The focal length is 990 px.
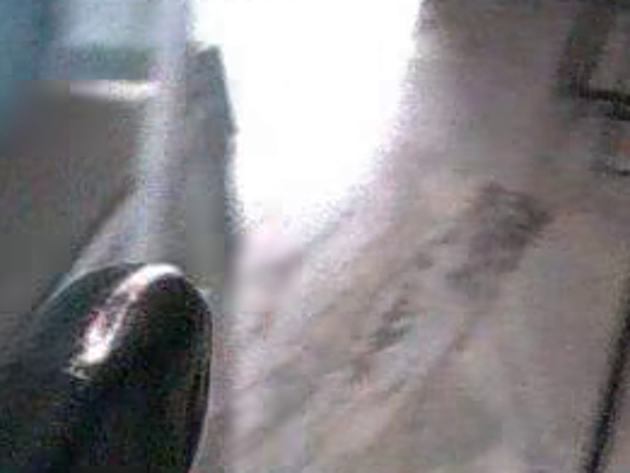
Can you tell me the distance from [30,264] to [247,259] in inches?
22.84

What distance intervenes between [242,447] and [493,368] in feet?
0.916

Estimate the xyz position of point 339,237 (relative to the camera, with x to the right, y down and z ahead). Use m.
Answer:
(0.031, 0.002, 1.180)

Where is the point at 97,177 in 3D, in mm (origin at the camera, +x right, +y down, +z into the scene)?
(-131, -36, 632)

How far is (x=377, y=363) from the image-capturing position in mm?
1033

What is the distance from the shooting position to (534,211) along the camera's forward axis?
1235 mm

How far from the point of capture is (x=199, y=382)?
0.331 ft

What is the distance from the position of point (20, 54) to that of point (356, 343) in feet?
1.814

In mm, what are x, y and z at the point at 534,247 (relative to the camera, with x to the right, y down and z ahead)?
(270, 13, 1183)

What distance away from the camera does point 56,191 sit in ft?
2.031

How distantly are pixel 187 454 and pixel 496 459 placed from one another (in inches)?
34.96

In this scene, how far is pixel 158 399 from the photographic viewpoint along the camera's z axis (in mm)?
85

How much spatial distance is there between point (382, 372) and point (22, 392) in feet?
3.150

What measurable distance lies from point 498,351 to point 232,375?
0.284 meters

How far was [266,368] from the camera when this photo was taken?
102.1 cm

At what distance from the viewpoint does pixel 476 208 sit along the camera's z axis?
4.045 feet

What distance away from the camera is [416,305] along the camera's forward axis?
43.24 inches

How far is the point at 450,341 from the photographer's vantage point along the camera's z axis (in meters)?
1.058
